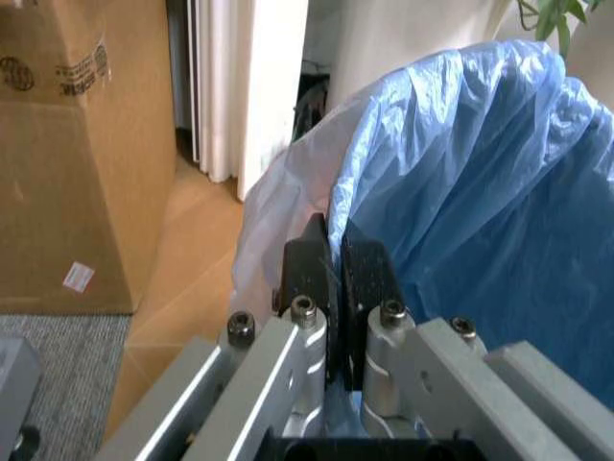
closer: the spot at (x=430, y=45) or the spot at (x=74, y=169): the spot at (x=74, y=169)
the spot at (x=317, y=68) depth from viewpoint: 107.5 cm
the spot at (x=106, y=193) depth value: 40.4 cm
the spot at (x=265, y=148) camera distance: 74.4 cm
